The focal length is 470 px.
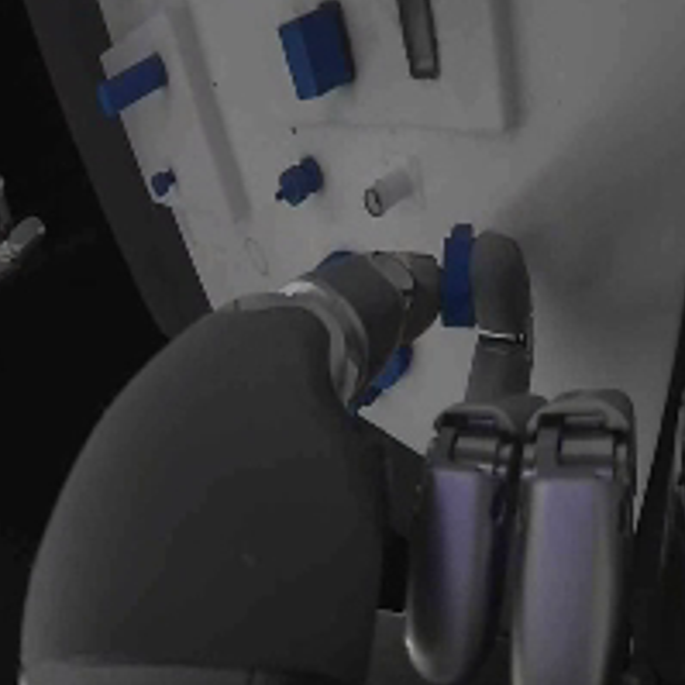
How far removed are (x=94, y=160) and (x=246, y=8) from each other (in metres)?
0.51

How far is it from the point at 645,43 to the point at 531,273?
0.07 m

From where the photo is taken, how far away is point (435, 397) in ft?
0.75

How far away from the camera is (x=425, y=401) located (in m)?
0.24

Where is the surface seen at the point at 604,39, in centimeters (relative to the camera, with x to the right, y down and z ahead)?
(6.0, -5.8, 9.2)

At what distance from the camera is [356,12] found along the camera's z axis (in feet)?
0.45

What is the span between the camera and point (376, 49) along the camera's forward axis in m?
0.14

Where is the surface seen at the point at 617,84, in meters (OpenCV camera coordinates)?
(0.065, -0.051, 0.094)

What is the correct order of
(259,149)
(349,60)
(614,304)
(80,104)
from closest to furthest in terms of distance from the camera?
(614,304) → (349,60) → (259,149) → (80,104)

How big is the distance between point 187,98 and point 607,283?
8.88 inches

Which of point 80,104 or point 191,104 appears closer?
point 191,104

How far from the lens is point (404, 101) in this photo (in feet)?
0.46

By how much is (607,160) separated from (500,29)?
1.53 inches

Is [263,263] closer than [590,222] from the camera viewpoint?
No

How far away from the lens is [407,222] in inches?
7.17

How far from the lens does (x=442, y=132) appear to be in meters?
0.15

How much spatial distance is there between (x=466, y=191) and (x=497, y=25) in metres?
0.05

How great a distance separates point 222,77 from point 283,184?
0.240 feet

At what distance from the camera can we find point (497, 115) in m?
0.12

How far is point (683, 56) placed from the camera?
3.11 inches

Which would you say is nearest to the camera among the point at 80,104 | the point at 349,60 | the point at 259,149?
the point at 349,60

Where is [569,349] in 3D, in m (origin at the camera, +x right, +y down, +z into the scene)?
(0.077, 0.002, 0.148)

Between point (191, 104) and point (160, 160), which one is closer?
point (191, 104)
